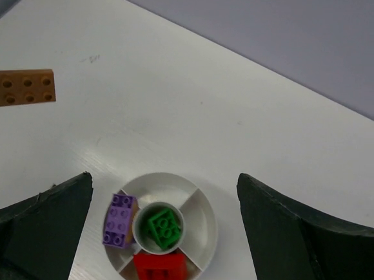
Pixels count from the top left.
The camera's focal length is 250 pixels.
Left or right of the claw is the white round dish at (209, 206)? Answer in JSON. Answer: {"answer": "right"}
Left/right offset of the purple brick at (119, 219) with respect to the end effector (mm)? Answer in JSON. Positive means right. Answer: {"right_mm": -62}
Is the purple brick at (119, 219) still farther away than 40 mm along the line the tool tip is pointing? Answer in JSON. Answer: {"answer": true}
teleop check: sideways distance from claw to the green brick at (162, 226) (mm)? Answer in JSON. Count right as positive. Answer: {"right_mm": -9}
Figure out the distance from the fingertips to the red brick at (160, 268). Give it in mm. Answer in JSON. Answer: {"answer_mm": 181}
